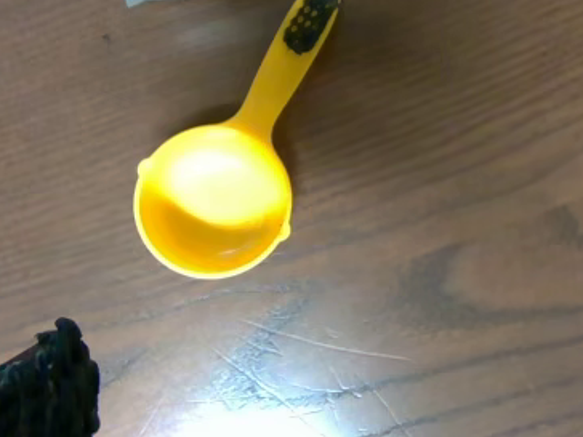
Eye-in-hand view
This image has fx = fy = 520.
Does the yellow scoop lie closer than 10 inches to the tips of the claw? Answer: yes
